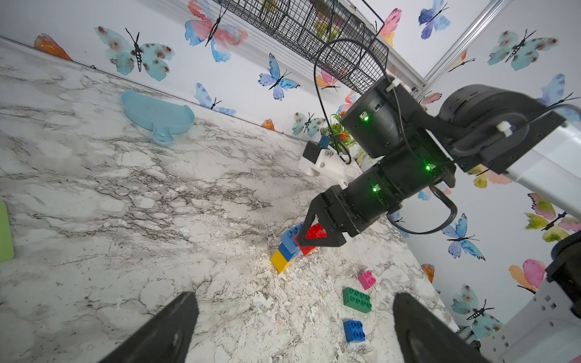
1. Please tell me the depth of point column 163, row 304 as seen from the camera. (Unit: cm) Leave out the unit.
28.3
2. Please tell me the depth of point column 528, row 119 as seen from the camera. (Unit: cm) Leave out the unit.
15.3
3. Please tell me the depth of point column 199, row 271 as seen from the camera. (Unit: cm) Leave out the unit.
33.2
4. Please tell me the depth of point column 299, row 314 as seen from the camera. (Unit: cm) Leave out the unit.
37.5
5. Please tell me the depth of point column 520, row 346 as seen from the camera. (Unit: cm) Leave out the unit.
28.8
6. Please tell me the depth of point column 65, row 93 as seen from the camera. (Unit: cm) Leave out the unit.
40.7
